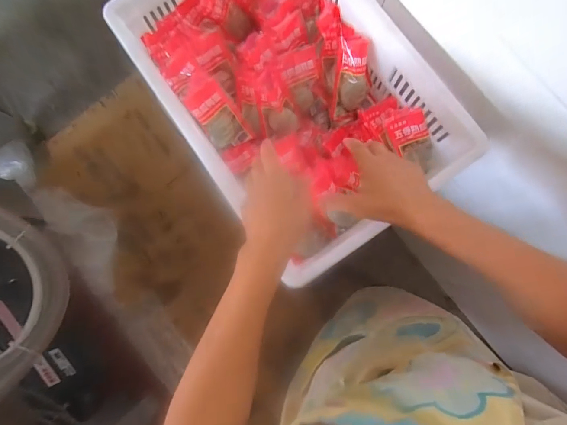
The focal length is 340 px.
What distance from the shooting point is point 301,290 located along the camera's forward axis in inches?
42.35

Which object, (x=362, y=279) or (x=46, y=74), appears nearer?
(x=362, y=279)

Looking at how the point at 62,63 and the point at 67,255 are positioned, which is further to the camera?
the point at 62,63

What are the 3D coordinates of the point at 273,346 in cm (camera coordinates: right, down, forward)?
(-3.1, 41.3, 103.7)

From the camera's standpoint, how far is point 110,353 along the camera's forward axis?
116.2 centimetres

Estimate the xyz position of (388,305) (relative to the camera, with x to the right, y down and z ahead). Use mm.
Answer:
(202, 180, 648)

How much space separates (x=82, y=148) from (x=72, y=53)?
38.0 centimetres

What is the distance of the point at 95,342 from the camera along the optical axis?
1140 mm

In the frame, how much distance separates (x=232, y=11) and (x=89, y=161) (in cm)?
100.6

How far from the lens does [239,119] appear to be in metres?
0.55

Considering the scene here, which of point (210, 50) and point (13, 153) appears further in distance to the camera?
point (13, 153)

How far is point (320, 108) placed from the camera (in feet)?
1.89

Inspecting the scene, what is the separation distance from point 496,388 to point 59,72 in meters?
1.64

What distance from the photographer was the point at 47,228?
3.707 feet

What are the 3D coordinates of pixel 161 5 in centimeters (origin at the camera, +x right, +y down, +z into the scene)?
(-18.4, -31.1, 50.6)

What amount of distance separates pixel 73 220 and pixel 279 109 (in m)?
1.02

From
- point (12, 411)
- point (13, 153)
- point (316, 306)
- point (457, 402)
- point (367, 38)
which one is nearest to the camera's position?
point (457, 402)

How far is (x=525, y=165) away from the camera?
47.9cm

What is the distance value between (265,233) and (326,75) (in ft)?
1.15

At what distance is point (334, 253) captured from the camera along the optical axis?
42.9cm

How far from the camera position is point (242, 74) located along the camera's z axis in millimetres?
527

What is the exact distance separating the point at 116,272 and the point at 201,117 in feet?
3.10

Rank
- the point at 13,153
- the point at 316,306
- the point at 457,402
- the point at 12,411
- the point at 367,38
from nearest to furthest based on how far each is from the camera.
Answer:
the point at 457,402, the point at 367,38, the point at 12,411, the point at 316,306, the point at 13,153
